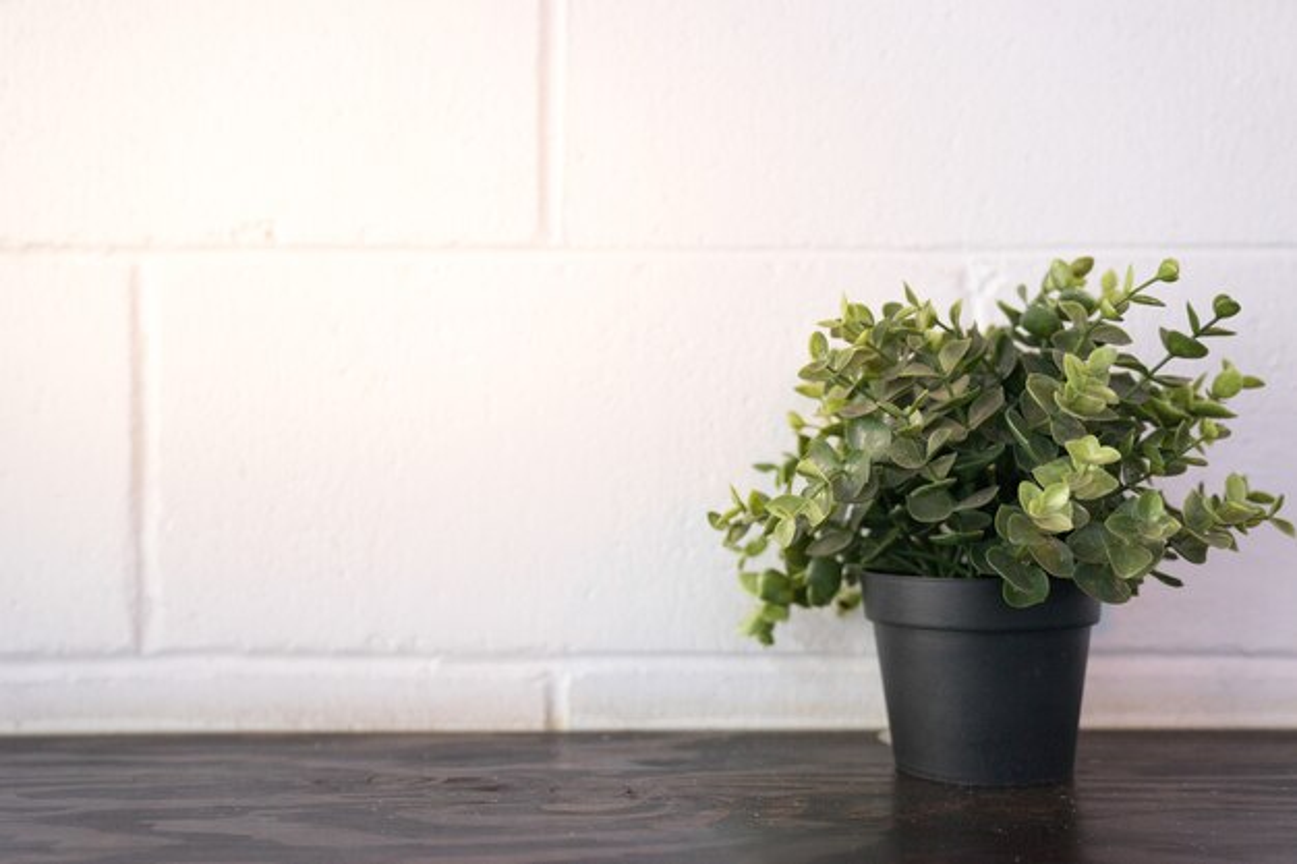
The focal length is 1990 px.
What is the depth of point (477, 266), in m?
1.026
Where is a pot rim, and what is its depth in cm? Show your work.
Location: (970, 603)
Endpoints: (865, 597), (1099, 612)
Apparent span = sqrt((1099 - 865)^2 + (612 - 597)^2) = 234 px
Actual span ≈ 10.2 cm
Distance from the camera = focal length * actual span / apparent span = 1990 * 10.2 / 234 = 86.7 cm
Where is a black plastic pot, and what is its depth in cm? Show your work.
Location: (981, 678)
Endpoints: (865, 587), (1074, 751)
Apparent span = sqrt((1074 - 865)^2 + (751 - 587)^2) = 266 px
Actual span ≈ 11.7 cm
Distance from the camera = focal length * actual span / apparent span = 1990 * 11.7 / 266 = 87.5 cm
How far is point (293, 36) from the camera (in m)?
1.021
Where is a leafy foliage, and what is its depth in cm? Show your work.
Location: (995, 450)
Endpoints: (709, 516), (1260, 384)
Apparent span = sqrt((1260 - 709)^2 + (516 - 384)^2) = 567 px
Actual span ≈ 24.7 cm
Distance from the camera = focal length * actual span / apparent span = 1990 * 24.7 / 567 = 86.7 cm
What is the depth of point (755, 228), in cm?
102.9
